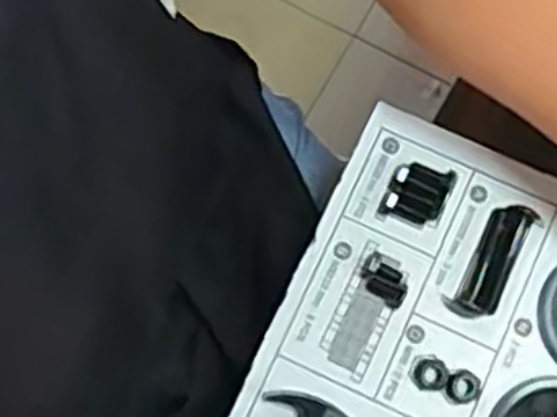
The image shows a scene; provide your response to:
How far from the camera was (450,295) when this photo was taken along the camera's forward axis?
0.47m

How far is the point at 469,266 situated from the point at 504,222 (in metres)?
0.03

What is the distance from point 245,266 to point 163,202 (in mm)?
129

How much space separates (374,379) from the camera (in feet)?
1.51

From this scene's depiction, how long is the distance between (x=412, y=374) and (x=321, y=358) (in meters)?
0.05

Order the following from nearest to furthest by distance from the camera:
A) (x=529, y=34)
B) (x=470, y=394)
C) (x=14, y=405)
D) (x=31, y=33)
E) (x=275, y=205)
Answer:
(x=31, y=33), (x=14, y=405), (x=529, y=34), (x=470, y=394), (x=275, y=205)

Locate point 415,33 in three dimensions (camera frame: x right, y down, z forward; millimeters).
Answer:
(65, -83, 410)

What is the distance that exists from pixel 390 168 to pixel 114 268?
0.625 feet

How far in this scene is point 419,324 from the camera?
46.4 cm

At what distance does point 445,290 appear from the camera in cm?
46.6

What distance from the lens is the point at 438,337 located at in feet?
1.52

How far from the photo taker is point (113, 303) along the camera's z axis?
13.81 inches

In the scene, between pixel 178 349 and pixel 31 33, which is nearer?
pixel 31 33

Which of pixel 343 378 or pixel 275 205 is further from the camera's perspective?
pixel 275 205

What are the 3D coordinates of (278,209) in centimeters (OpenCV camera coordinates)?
(0.0, 0.0, 53.2)

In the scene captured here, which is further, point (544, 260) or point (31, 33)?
point (544, 260)

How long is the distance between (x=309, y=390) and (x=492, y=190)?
14.6cm

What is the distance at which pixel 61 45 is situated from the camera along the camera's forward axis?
283 millimetres

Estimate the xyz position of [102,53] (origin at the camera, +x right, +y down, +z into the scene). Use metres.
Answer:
(-0.061, -0.054, 0.306)

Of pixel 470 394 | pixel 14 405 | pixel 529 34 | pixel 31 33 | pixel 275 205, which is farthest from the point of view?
pixel 275 205

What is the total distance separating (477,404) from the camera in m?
0.46

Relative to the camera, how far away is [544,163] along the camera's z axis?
47.3 cm

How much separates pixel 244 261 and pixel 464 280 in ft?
0.41
